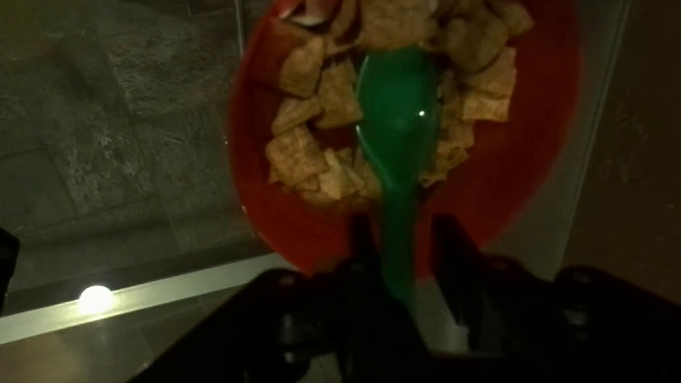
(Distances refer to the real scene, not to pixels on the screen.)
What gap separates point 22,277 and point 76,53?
1.637ft

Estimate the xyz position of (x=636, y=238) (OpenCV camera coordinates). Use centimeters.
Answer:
(18.9, 3.0, 32.0)

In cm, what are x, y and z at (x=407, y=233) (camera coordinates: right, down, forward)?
(2.3, 1.4, 16.5)

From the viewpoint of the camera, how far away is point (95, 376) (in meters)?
1.184

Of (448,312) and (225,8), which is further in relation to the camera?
(225,8)

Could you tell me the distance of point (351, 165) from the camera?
0.578 ft

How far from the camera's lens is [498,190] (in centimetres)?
18.4

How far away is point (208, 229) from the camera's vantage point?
1097mm

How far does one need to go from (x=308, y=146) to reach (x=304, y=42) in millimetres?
35

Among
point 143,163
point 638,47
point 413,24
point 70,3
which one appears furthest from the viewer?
point 143,163

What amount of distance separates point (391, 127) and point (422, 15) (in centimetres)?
3.7

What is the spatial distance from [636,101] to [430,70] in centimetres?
18.3

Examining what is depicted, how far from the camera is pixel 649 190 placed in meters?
0.299

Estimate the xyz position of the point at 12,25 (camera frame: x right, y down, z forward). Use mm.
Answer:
(-537, -273, 767)

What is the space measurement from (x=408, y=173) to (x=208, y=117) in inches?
34.10

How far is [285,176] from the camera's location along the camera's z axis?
0.561 feet

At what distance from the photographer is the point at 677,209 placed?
0.943 ft

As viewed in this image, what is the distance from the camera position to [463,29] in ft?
0.521

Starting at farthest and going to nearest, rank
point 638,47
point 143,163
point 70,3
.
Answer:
1. point 143,163
2. point 70,3
3. point 638,47

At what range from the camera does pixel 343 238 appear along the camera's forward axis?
18.2cm

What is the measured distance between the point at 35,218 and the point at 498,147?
1.015 m

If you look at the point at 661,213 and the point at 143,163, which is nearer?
the point at 661,213
